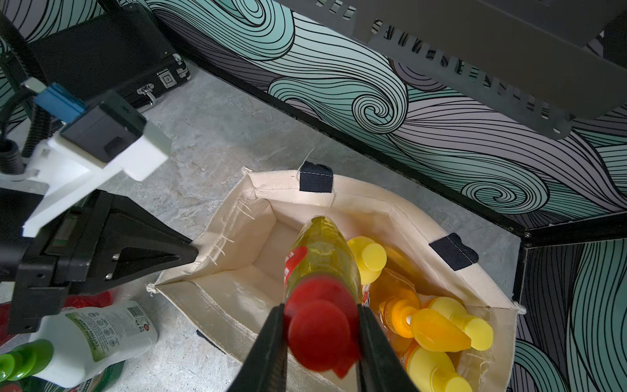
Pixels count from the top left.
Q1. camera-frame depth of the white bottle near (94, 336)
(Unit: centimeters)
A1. 28.4 cm

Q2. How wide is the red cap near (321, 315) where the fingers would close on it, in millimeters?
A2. 27 mm

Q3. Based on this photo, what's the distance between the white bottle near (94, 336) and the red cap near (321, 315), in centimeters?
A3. 38.0 cm

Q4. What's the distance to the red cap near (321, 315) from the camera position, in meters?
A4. 0.078 m

